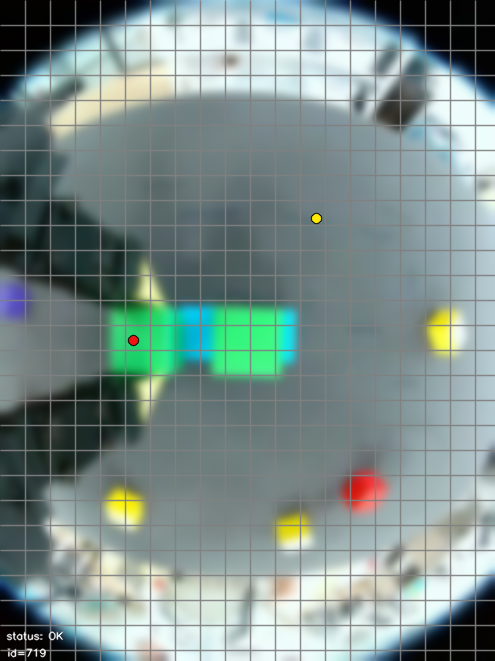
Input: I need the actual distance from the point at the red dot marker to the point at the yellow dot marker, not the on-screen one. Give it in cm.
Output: 15.5 cm
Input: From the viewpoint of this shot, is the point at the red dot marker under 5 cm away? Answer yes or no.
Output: no
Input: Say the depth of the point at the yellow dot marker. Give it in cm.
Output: 14.5 cm
